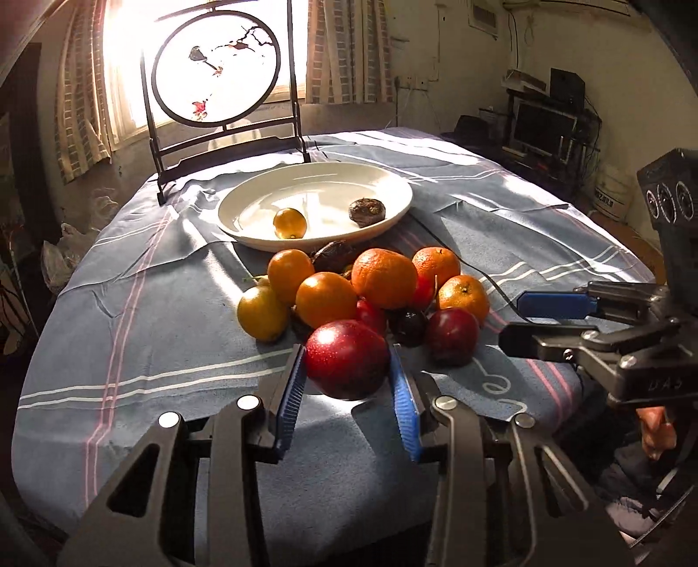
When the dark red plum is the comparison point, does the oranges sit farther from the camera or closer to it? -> Farther.
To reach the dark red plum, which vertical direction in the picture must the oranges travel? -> Down.
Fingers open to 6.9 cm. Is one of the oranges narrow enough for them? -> Yes.
